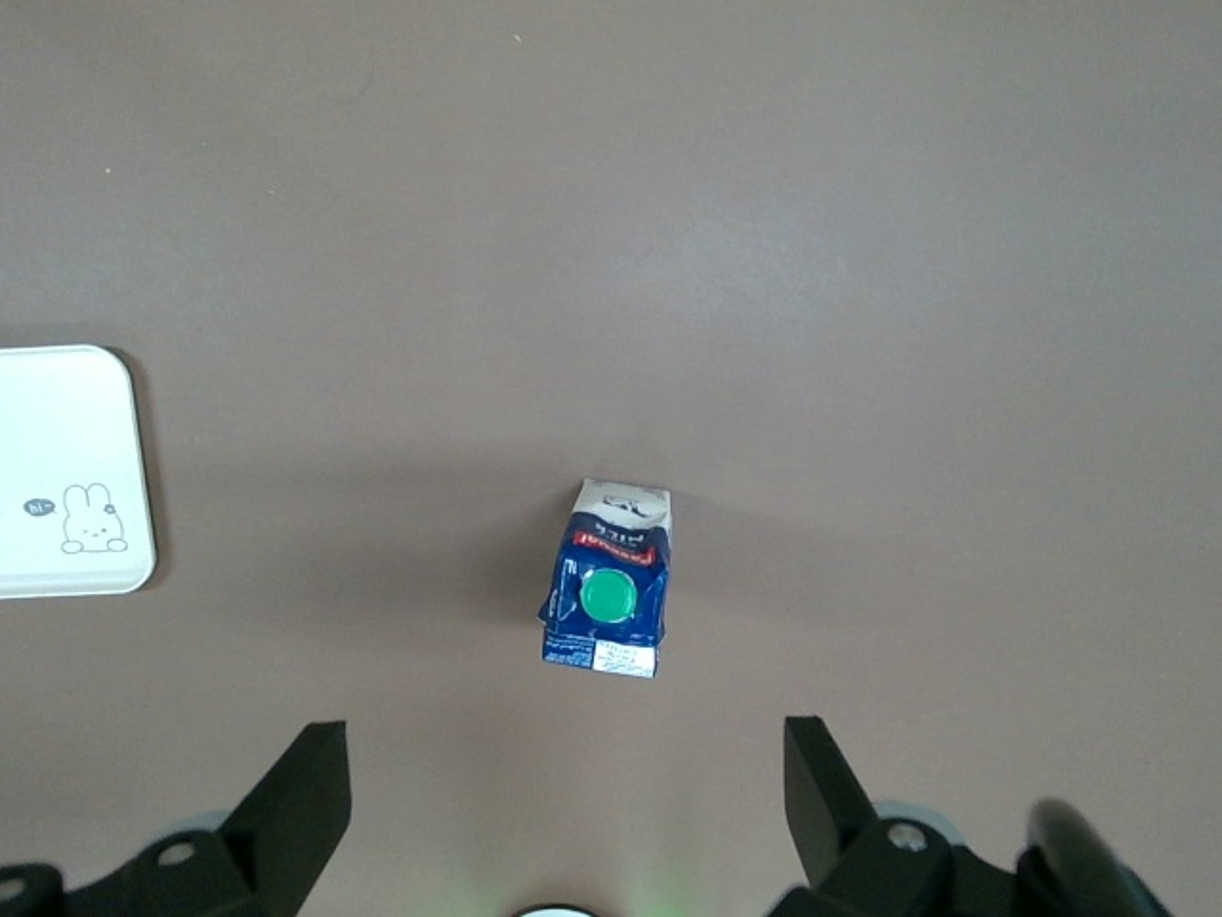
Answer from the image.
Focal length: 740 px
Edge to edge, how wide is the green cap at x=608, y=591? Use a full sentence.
In reality, the green cap at x=608, y=591 is 3.3 centimetres wide.
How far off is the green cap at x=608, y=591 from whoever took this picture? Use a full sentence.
The green cap at x=608, y=591 lies at roughly 44.6 centimetres from the camera.
